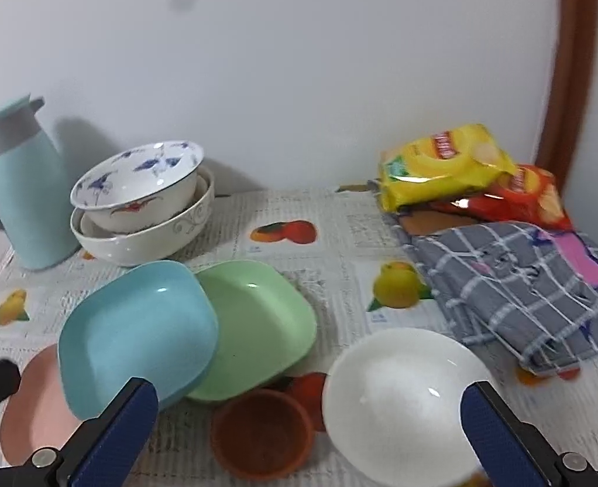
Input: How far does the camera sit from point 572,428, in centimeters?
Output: 21.6cm
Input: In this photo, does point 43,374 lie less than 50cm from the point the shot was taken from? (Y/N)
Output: Y
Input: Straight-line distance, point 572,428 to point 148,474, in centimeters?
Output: 35.7cm
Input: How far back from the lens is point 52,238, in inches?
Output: 16.5in
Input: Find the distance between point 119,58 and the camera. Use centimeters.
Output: 41.8cm
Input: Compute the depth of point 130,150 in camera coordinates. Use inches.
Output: 18.7in
